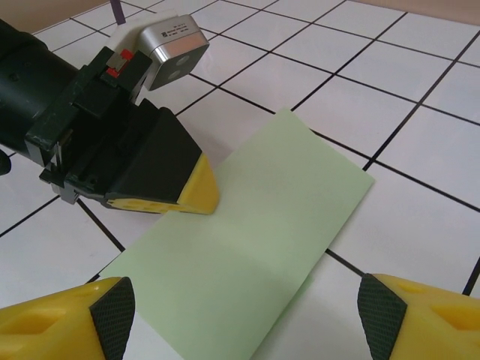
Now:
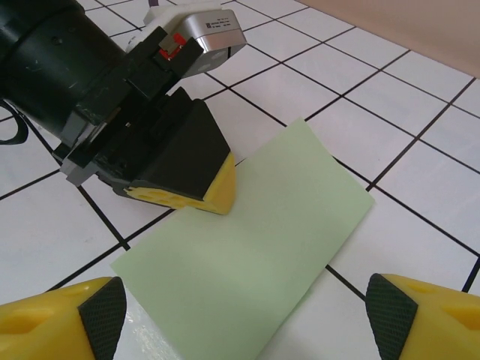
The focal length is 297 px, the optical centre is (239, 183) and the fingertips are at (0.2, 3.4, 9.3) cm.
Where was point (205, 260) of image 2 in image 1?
[195, 259]
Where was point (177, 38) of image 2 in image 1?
[125, 54]
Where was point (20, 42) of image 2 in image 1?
out of view
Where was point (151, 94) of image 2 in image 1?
[99, 112]
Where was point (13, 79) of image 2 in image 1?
out of view
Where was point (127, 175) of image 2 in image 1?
[100, 190]
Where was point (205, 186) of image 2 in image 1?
[178, 190]
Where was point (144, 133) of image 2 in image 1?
[115, 147]
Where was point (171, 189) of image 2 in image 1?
[143, 197]
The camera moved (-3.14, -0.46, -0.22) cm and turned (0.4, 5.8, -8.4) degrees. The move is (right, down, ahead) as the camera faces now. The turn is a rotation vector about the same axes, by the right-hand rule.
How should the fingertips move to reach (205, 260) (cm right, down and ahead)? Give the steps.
In image 1: (195, 259)
Lens distortion: small
Without the rotation = (195, 259) rotated by (-0.4, -5.8, 8.4) degrees = (153, 253)
Shift in x = 153 - 205 = -52 px
Pixels from centre = 153 - 239 = -86 px
Depth = (focal length · move right - pixels from centre · move ahead) / shift = (297 · (-3.14) - (-86) · (-0.22)) / (-52) = (-932.58 - 18.92) / (-52) = -951.5 / (-52) = 18.3 cm
Right of the camera = (x - centre x) · depth / focal length = (205 - 239) · 18.3 / 297 = -2.1 cm
Down from the camera = (y - centre y) · depth / focal length = (260 - 183) · 18.3 / 297 = 4.7 cm
Offset = (right, down, depth) - fingertips = (-2.1, 4.7, 18.3) - (0.2, 3.4, 9.3) = (-2.3, 1.3, 9.0) cm
Would the fingertips close on that exact spot? no
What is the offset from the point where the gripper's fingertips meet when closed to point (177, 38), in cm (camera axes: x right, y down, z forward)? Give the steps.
In image 1: (125, 54)
Lens distortion: small
Without the rotation = (125, 54) rotated by (-0.4, -5.8, 8.4) degrees = (111, 33)
Shift in x = 111 - 177 = -66 px
Pixels from centre = 111 - 239 = -128 px
Depth = (focal length · move right - pixels from centre · move ahead) / shift = (297 · (-3.14) - (-128) · (-0.22)) / (-66) = (-932.58 - 28.16) / (-66) = -960.74 / (-66) = 14.6 cm
Right of the camera = (x - centre x) · depth / focal length = (177 - 239) · 14.6 / 297 = -3.0 cm
Down from the camera = (y - centre y) · depth / focal length = (38 - 183) · 14.6 / 297 = -7.1 cm
Offset = (right, down, depth) - fingertips = (-3.0, -7.1, 14.6) - (0.2, 3.4, 9.3) = (-3.2, -10.5, 5.3) cm
Would the fingertips close on that exact spot? no
